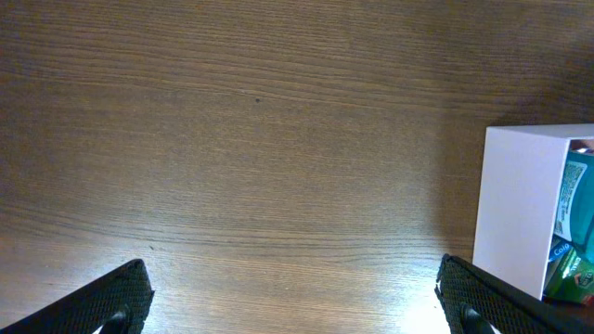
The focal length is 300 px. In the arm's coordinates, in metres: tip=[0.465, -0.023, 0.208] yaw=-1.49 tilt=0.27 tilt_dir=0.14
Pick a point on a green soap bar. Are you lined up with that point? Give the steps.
Green soap bar: at (570, 282)
Spot straight below the gripper: (301, 161)
Offset right in the image: about 0.271 m
Offset up in the image: about -0.116 m
Image right, in the arm's axes = (cos(yaw), sin(yaw)) = (cos(-1.49), sin(-1.49)) = (0.081, -0.997)
Image up, in the arm's axes = (-sin(yaw), cos(yaw)) = (0.997, 0.081)
Move = offset right * image right + offset up * image up = 0.271 * (0.081, -0.997) + (-0.116) * (0.997, 0.081) = (-0.094, -0.280) m
New position = tip + move = (0.465, -0.023) + (-0.094, -0.280) = (0.371, -0.303) m
Length of the move = sqrt((-0.094)^2 + (-0.280)^2) = 0.295 m
Lined up (within 0.02 m)? 0.295 >= 0.02, so no
